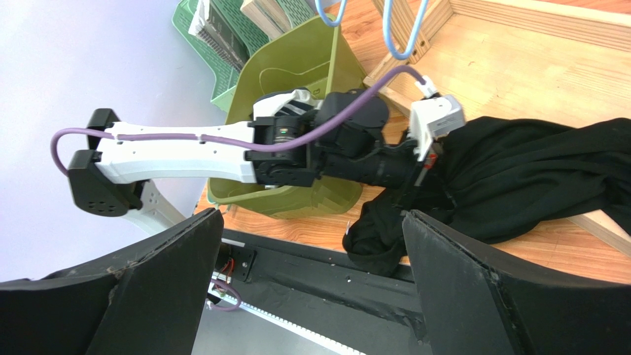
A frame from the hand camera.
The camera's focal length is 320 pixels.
Projected onto the approach axis, the distance from the fingertips to the dark fabric near (x=526, y=171) comes to 169 millimeters.
To line up with the dark fabric near (x=526, y=171), the gripper must shift right.
